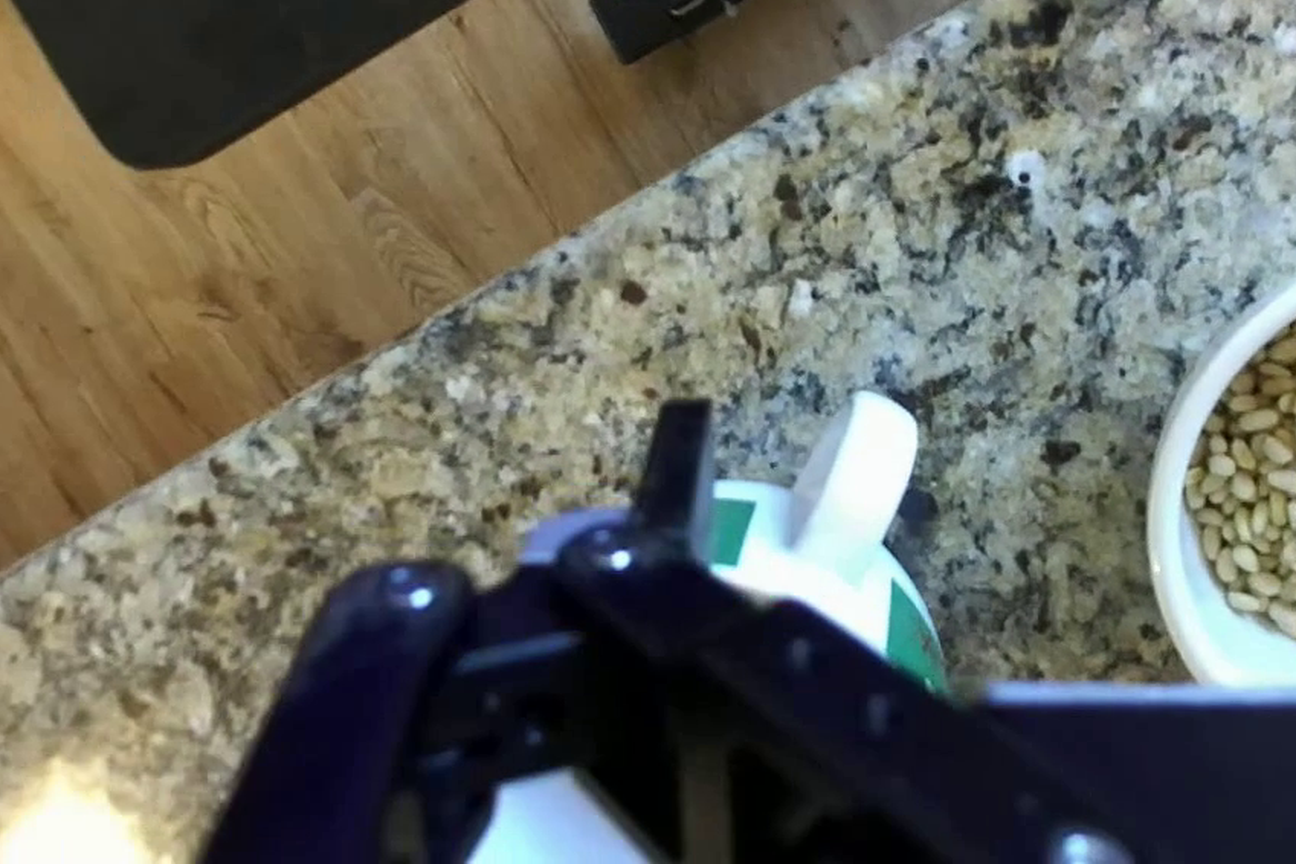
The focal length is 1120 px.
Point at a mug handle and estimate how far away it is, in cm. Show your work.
Pixel: (851, 484)
Endpoints: (813, 562), (893, 402)
Size in the image = √((893 − 813)² + (562 − 402)²) = 179 px
True size ≈ 4.1 cm
Depth = focal length × true size / size in the image = 1120 × 4.1 / 179 = 25.7 cm
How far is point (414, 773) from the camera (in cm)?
8.6
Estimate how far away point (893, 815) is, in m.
0.075
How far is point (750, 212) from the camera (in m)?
0.316
